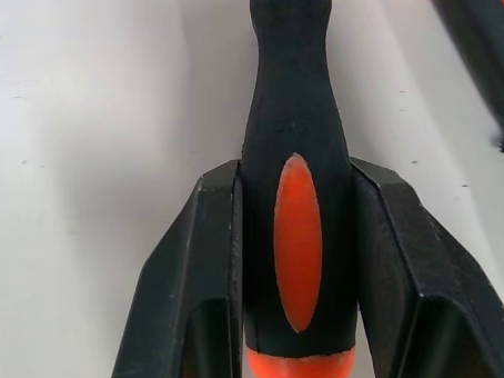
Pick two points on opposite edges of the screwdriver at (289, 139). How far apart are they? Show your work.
Actual size ≈ 1.9 cm
Opposite edges: (244, 141), (344, 138)
Size in the image = √((344 - 244)² + (141 - 138)²) = 100 px
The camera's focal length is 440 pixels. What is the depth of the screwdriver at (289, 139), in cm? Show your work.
Depth = focal length · actual size / size in the image = 440 · 1.9 / 100 = 8.4 cm
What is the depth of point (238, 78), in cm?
10.4
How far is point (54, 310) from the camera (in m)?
0.092
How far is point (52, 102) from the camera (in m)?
0.102
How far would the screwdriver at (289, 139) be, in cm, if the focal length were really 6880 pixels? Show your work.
Depth = focal length · actual size / size in the image = 6880 · 1.9 / 100 = 130.7 cm
